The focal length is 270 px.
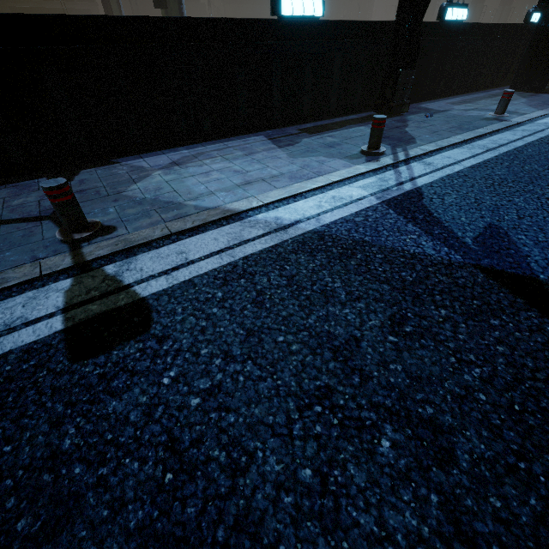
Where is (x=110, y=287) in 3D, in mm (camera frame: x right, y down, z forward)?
(-1470, 119, 2457)

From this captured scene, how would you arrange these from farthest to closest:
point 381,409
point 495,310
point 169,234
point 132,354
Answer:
1. point 169,234
2. point 495,310
3. point 132,354
4. point 381,409

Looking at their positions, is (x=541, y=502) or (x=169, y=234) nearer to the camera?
(x=541, y=502)

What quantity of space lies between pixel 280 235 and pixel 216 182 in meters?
1.82

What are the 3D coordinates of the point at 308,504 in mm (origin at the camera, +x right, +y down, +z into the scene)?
(159, 1082, 1289)

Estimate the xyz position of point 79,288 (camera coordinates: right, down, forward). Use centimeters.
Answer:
(-175, 13, 246)

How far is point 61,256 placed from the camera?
9.17 ft

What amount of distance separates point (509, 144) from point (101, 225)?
7.43 metres

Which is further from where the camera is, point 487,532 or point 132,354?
point 132,354

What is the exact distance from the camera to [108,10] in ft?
77.0

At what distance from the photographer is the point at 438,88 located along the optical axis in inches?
372

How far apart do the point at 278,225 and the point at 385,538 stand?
107 inches

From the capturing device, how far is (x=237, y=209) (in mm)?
3510

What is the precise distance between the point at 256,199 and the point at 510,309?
2930 millimetres

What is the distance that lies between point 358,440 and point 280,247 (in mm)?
1880

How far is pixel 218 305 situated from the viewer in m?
2.27

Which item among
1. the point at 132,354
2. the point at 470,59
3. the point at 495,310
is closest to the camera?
the point at 132,354

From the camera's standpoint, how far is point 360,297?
7.61 feet

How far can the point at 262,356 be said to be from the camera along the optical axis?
190cm

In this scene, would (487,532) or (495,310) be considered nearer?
(487,532)

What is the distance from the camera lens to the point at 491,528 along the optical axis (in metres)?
1.22

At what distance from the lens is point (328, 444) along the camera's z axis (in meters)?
1.48

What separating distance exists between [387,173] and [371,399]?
3.93m
